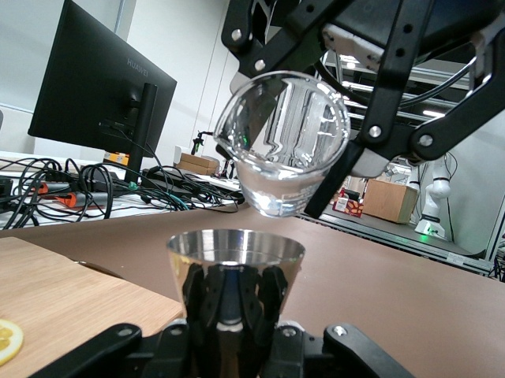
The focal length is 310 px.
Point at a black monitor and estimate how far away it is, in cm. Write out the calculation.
Pixel: (104, 94)
Endpoints: (85, 146), (122, 40)
Span in the image = sqrt((122 - 85)**2 + (146 - 40)**2) = 112 px
True span ~ 31.3 cm
Depth = focal length * true span / span in the image = 310 * 31.3 / 112 = 86.6 cm
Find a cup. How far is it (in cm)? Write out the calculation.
Pixel: (282, 126)
Endpoints: (242, 190), (317, 80)
Span in the image = sqrt((317 - 242)**2 + (190 - 80)**2) = 133 px
True span ~ 9.3 cm
Depth = focal length * true span / span in the image = 310 * 9.3 / 133 = 21.7 cm
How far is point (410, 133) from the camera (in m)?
0.17
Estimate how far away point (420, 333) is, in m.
0.44
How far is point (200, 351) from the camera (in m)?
0.10
